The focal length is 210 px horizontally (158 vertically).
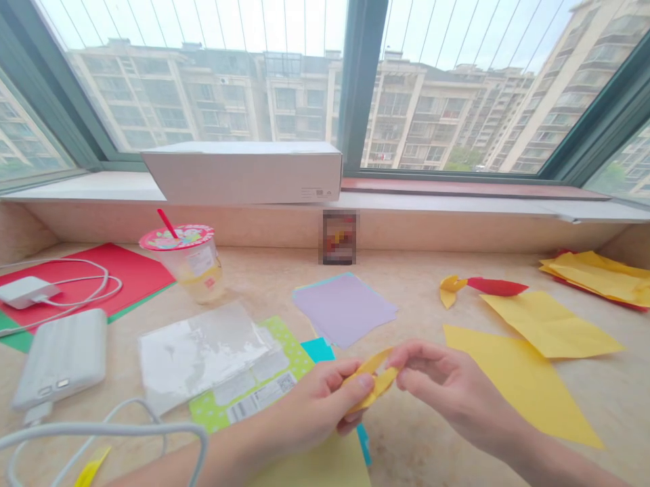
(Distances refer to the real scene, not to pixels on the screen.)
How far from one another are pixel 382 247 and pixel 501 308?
301mm

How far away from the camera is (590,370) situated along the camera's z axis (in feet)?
1.008

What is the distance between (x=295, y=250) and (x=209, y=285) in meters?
0.235

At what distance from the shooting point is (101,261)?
1.689 ft

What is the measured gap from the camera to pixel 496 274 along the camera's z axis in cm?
50.1

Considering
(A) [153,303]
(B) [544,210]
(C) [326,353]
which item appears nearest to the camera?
(C) [326,353]

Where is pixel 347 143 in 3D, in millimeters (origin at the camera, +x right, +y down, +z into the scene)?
(69, -394, 625)

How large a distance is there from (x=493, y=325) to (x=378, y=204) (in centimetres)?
38.9

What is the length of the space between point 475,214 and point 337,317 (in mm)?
462

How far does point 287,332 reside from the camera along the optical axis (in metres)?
0.348

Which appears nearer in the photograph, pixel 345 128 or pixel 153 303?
pixel 153 303

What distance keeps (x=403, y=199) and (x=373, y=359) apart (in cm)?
47.1

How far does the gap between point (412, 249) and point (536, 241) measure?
0.336 meters

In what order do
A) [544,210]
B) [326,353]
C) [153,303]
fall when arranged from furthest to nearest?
1. [544,210]
2. [153,303]
3. [326,353]

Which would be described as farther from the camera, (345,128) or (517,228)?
(345,128)

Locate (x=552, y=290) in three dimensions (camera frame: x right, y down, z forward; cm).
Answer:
(49.2, 13.5, 45.3)

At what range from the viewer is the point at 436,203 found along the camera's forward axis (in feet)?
1.756

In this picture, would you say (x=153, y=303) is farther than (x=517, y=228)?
No

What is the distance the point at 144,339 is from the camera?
1.081 feet

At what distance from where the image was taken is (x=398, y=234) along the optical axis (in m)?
0.562

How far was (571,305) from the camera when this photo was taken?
0.414 metres

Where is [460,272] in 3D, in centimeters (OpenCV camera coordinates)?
(32.9, 9.2, 51.2)

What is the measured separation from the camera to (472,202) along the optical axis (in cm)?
53.9
